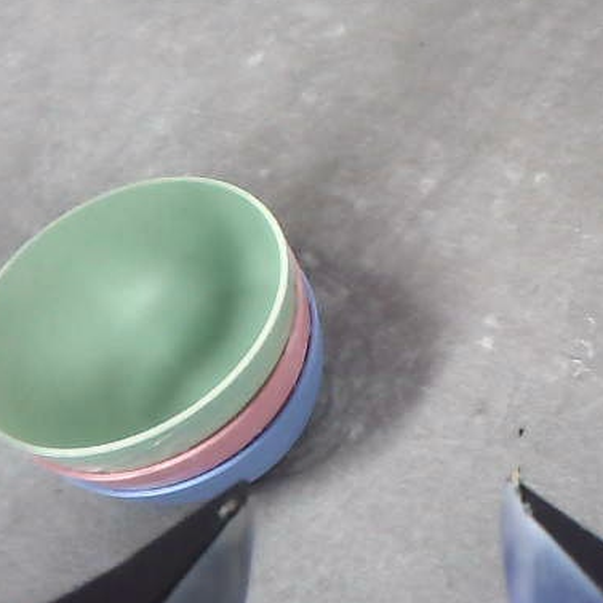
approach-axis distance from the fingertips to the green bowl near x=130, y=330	27.6 cm.
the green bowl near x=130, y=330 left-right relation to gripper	Left.
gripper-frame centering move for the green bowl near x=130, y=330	Left 13.8 cm; down 5.8 cm.
